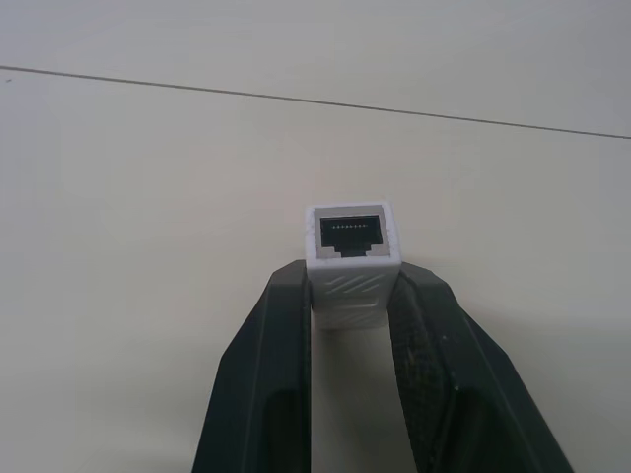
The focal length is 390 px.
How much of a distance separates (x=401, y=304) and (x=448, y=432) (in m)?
0.027

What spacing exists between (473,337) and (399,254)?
25mm

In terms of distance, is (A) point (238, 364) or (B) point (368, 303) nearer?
(A) point (238, 364)

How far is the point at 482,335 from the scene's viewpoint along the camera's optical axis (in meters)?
0.064

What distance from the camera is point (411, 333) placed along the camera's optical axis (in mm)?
73

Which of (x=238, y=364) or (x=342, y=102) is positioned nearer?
(x=238, y=364)

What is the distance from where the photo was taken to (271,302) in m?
0.072

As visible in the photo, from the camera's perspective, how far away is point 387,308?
0.305ft

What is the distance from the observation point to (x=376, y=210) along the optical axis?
89mm

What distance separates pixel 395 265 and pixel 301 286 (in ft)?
0.069

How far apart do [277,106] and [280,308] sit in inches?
4.83

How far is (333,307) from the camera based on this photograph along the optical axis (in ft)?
0.311

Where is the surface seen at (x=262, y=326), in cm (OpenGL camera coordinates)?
(-0.9, -1.5, -6.7)

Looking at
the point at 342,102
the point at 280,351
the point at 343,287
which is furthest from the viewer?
the point at 342,102

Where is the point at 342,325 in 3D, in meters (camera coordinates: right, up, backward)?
(0.007, -0.023, -0.100)

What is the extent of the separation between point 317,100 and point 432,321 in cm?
13.3

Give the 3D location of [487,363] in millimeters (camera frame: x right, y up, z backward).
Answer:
(27, -20, -61)

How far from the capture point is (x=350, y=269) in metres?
0.084

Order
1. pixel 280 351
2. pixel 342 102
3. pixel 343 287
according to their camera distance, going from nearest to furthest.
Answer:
pixel 280 351, pixel 343 287, pixel 342 102

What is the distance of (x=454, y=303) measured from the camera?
0.230 feet

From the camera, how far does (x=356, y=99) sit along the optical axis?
6.89 inches
